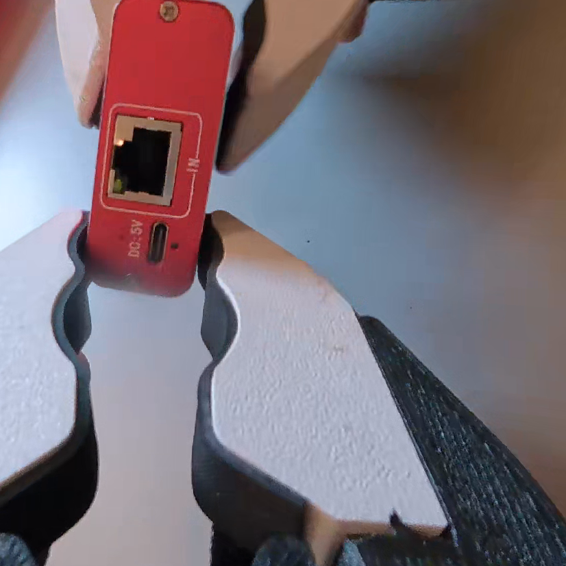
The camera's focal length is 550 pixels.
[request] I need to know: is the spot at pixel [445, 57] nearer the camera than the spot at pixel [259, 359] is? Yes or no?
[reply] No.
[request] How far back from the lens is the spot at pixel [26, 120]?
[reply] 27 cm.
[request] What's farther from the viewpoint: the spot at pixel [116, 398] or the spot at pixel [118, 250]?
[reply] The spot at pixel [116, 398].
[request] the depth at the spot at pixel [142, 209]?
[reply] 11 cm.
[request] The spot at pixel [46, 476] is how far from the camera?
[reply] 6 cm.
